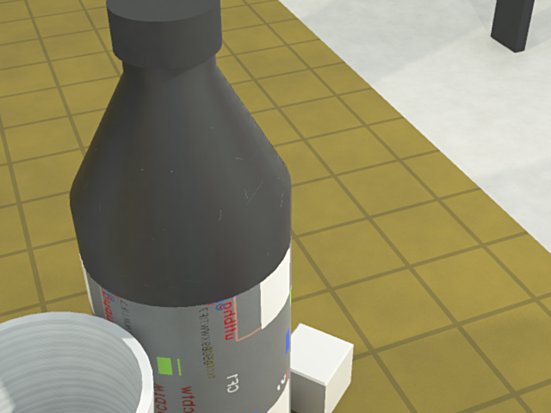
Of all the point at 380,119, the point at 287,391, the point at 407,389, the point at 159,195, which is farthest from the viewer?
the point at 380,119

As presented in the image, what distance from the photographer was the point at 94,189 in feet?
0.72

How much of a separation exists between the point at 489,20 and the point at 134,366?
231.8cm

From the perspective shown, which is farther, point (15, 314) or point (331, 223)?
point (331, 223)

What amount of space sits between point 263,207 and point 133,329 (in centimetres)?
5.5

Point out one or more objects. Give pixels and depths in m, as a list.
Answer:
- cube (318, 370): 0.323 m

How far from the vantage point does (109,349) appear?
9.37 inches

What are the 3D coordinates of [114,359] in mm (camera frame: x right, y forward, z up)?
(-50, 239, -47)

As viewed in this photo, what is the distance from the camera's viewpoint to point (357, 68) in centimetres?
210.0

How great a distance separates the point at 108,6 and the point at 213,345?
0.10 metres

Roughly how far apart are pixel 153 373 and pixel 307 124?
319mm

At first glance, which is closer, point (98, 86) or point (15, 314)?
point (15, 314)

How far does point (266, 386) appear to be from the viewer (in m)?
0.26

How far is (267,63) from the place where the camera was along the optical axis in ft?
2.01

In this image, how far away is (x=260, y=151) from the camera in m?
0.23

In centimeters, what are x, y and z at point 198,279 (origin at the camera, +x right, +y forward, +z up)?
(-2.2, 21.8, -2.1)

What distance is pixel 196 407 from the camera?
0.823 ft

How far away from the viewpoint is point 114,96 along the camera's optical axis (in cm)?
21.6
